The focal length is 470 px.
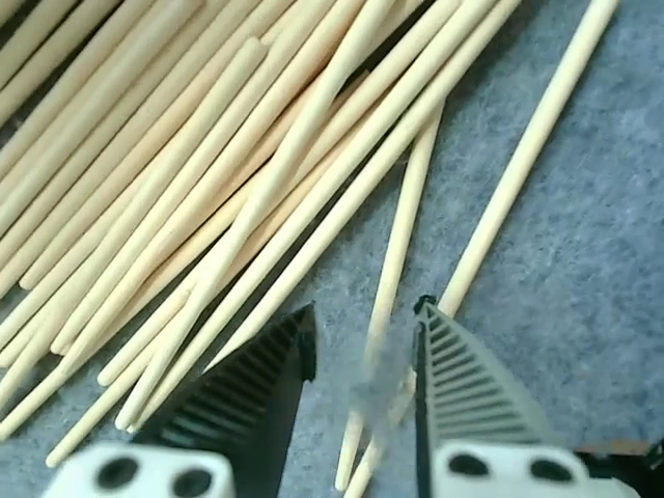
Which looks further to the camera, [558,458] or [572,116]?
[572,116]

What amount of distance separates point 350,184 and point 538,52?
59mm

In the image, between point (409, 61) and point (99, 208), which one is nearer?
point (409, 61)

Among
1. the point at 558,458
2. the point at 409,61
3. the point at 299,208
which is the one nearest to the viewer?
the point at 558,458

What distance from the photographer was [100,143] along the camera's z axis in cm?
14.0

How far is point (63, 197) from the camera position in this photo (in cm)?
14.7

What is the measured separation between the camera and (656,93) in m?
0.12

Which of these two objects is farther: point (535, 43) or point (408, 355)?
point (408, 355)

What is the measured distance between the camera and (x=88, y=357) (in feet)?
0.55

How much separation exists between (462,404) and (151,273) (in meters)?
0.11

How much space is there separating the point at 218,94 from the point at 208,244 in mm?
45

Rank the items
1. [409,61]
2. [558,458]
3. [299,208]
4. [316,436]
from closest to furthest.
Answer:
[558,458], [409,61], [299,208], [316,436]

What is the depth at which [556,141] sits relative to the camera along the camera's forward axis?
0.416 feet

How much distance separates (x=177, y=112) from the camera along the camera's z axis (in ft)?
0.44

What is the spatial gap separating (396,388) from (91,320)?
0.10 m

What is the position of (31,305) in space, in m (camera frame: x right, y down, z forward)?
(-0.100, 0.019, 0.158)

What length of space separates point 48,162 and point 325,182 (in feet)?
0.28

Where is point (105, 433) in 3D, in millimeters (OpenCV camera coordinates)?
(-86, 71, 180)

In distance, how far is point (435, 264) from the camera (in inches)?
5.59

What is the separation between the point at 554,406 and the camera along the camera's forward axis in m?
0.15

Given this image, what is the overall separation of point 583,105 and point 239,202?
0.10 m

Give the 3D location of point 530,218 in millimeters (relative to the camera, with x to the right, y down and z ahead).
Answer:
(57, -9, 135)

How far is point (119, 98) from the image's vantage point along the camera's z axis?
0.13 meters
